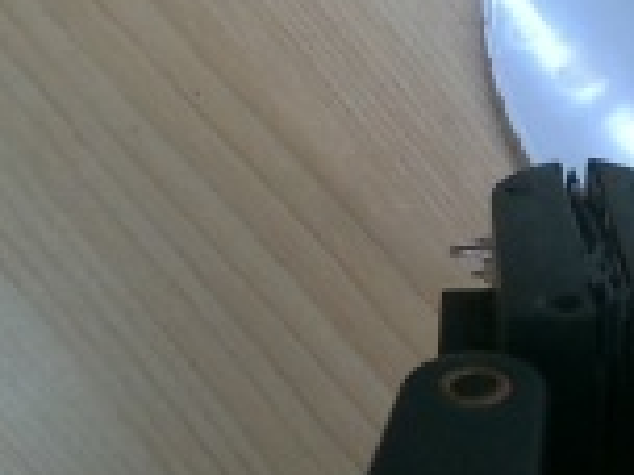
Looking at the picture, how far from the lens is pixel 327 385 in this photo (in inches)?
9.11

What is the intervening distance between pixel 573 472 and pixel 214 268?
0.545 ft

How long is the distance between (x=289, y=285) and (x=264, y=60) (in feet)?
0.191

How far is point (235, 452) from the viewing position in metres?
0.236

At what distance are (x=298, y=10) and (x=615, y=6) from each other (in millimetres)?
81

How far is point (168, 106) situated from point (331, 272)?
6.1 centimetres

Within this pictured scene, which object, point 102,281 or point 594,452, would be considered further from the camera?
point 102,281

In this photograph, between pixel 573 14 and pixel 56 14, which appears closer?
pixel 573 14

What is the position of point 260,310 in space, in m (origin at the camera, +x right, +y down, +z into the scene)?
(-0.013, 0.018, 0.236)

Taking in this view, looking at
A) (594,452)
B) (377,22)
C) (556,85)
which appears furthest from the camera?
(377,22)

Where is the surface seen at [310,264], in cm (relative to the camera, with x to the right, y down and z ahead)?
(-0.1, 0.7, 23.4)

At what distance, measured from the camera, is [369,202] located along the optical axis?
0.759 ft

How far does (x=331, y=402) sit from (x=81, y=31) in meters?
0.116

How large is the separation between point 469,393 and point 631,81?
0.507 feet

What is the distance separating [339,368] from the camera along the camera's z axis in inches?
9.09

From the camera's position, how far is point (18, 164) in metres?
0.251

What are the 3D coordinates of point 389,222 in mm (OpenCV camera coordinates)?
(19, -4, 230)

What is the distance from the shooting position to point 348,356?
231 mm

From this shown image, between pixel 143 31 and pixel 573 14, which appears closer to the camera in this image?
pixel 573 14

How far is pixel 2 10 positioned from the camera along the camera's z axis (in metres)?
0.255

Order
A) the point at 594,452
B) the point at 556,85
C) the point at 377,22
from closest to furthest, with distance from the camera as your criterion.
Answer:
the point at 594,452 → the point at 556,85 → the point at 377,22

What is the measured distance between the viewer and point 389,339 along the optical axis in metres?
0.229

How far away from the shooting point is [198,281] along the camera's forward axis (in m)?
0.240
